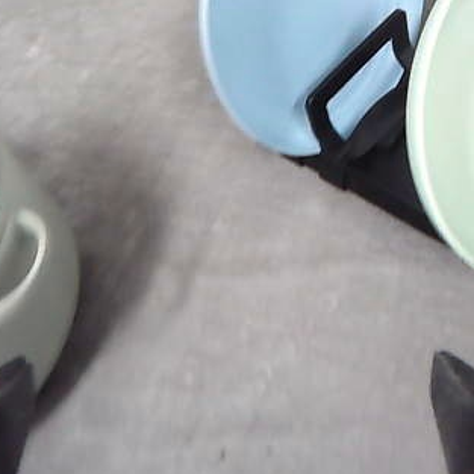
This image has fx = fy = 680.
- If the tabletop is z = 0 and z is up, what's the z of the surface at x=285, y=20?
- Its height is 4.1 inches.
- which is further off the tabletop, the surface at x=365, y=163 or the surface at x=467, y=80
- The surface at x=467, y=80 is higher.
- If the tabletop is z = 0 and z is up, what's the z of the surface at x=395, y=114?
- It's 0.8 inches up.
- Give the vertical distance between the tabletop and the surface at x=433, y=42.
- Its height is 6.5 inches.
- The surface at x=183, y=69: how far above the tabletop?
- It's 0.0 inches up.
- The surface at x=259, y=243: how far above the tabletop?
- Its height is 0.0 inches.
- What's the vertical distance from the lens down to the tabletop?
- The camera is at 16.1 inches.
